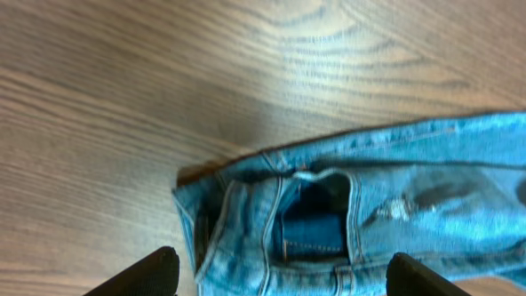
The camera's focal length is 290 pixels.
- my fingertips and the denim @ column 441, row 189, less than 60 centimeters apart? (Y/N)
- Y.
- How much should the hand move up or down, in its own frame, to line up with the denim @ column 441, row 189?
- Down: 7.7 centimeters.
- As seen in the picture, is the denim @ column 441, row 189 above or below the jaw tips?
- Above.
